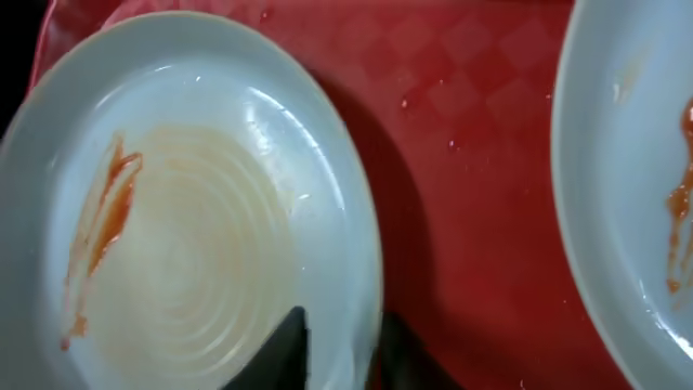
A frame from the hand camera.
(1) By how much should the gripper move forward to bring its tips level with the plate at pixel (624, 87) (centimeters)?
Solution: Looks like 1.6 centimeters.
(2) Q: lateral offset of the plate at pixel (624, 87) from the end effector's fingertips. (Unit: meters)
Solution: Just about 0.068 meters right.
